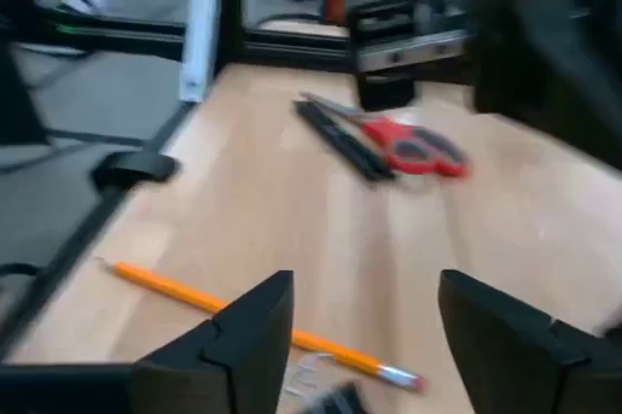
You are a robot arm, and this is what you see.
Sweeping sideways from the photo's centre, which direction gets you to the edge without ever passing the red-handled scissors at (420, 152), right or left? left
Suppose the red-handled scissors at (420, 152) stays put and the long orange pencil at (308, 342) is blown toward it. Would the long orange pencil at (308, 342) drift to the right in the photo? yes
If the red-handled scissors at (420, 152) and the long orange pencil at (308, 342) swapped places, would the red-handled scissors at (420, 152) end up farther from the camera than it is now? no
